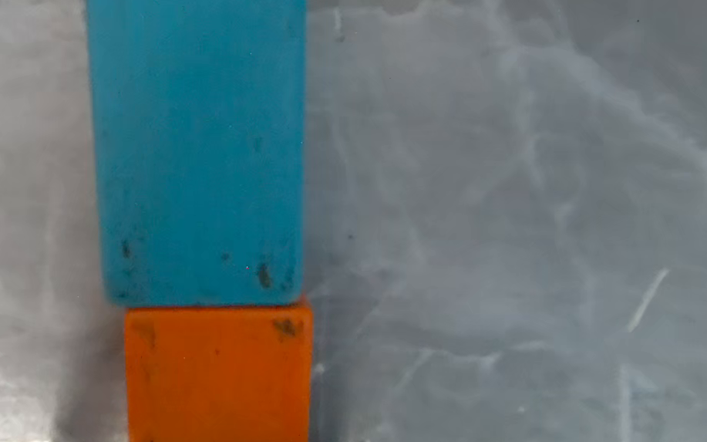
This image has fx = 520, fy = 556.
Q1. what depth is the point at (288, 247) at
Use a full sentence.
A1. The point at (288, 247) sits 3.0 inches from the camera.

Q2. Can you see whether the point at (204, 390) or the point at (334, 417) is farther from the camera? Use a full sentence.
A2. Of the point at (204, 390) and the point at (334, 417), the one with the larger depth is the point at (334, 417).

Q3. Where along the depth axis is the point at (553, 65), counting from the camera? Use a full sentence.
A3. The picture puts the point at (553, 65) at a depth of 3.8 inches.

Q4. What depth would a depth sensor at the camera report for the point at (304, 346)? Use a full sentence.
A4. In camera coordinates, the point at (304, 346) has a depth of 3.2 inches.

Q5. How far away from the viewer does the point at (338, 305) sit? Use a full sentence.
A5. The point at (338, 305) sits 3.8 inches from the camera.

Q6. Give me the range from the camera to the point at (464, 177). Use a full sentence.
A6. The camera sees the point at (464, 177) at a depth of 3.8 inches.

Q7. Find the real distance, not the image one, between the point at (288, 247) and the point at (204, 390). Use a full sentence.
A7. The point at (288, 247) and the point at (204, 390) are 1.0 inches apart.

